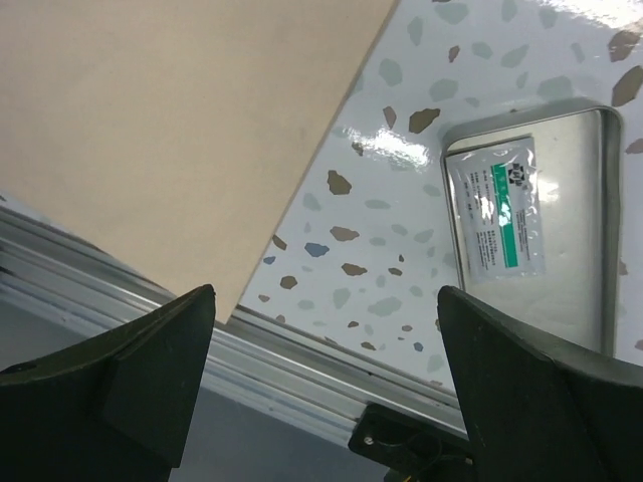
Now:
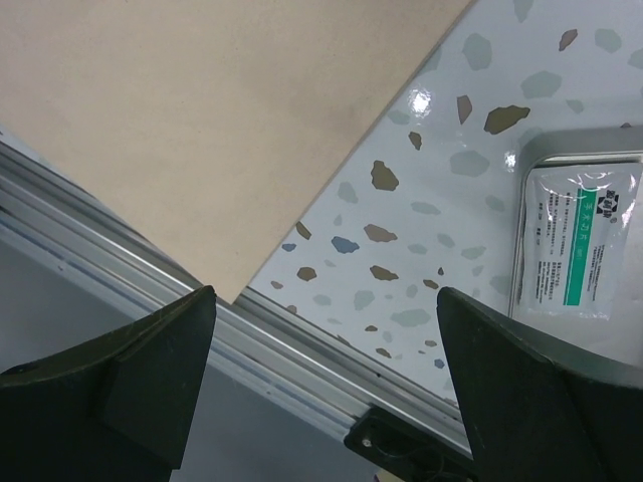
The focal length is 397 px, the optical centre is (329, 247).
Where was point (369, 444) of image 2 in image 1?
[371, 441]
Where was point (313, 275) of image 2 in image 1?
[294, 282]
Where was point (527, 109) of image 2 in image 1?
[438, 110]
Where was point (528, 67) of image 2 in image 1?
[431, 78]
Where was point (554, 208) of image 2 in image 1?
[476, 185]
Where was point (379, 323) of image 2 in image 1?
[359, 318]
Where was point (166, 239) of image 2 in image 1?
[160, 272]
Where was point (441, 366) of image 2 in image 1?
[420, 349]
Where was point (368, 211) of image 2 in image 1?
[331, 215]
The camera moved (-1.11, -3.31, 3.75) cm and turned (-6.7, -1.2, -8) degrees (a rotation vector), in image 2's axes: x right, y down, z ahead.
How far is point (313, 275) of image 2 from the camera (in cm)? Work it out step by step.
Same point in image 1: (294, 282)
Lens distortion: small
Corrected for the turn = (294, 282) rotated by (6.7, 1.2, 8) degrees = (301, 231)
Disparity in y = 231 − 275 = -44 px
Pixels from centre = 231 − 247 = -16 px
Depth = (focal length × move down − pixels from centre × move ahead) ÷ disparity = (397 × (-3.31) − (-16) × 3.75) ÷ (-44) = (-1314.07 − (-60)) ÷ (-44) = -1254.07 ÷ (-44) = 28.5 cm
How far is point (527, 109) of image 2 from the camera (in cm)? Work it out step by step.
Same point in image 1: (438, 110)
Lens distortion: small
Corrected for the turn = (438, 110) rotated by (6.7, 1.2, 8) degrees = (475, 73)
Disparity in x = 475 − 527 = -52 px
Pixels from centre = 475 − 329 = 146 px
Depth = (focal length × move right − pixels from centre × move ahead) ÷ disparity = (397 × (-1.11) − 146 × 3.75) ÷ (-52) = (-440.67 − 547.5) ÷ (-52) = -988.17 ÷ (-52) = 19.0 cm
